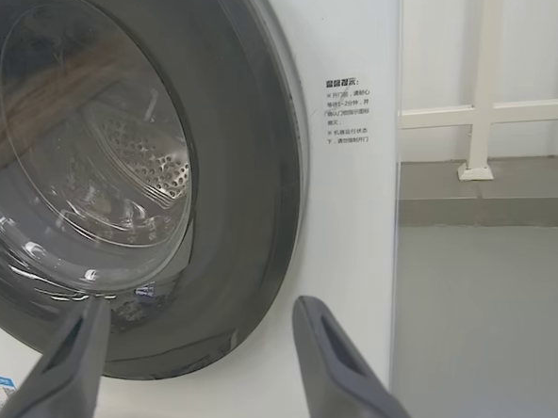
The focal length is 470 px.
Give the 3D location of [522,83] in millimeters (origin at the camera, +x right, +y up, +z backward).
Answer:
(473, 247, -1032)

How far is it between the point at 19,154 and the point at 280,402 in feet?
1.21

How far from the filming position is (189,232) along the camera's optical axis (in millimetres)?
373

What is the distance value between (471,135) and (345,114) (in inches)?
32.21

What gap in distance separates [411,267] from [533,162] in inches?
16.71

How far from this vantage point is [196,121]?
32.2cm

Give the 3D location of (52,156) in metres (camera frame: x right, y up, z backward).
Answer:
(-0.226, 0.053, -0.434)

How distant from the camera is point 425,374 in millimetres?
702

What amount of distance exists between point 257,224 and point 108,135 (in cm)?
18.1

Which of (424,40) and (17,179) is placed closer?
(17,179)

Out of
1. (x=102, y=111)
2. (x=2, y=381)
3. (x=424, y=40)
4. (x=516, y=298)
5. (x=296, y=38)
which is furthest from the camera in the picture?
(x=424, y=40)

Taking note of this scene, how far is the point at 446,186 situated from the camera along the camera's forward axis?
107.5cm

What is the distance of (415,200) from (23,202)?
82.0 cm

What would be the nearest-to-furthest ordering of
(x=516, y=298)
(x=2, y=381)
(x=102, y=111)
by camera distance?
(x=102, y=111) < (x=2, y=381) < (x=516, y=298)

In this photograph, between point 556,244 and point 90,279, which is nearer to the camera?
point 90,279

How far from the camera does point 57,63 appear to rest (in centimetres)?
38.4

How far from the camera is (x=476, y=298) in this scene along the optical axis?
0.86 meters

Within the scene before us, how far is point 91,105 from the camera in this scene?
0.40 metres

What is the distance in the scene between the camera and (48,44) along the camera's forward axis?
376 mm

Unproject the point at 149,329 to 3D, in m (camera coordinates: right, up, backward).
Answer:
(-0.119, -0.112, -0.408)

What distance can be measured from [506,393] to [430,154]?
0.61m

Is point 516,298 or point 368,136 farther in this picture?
point 516,298

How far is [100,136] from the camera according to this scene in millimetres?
413
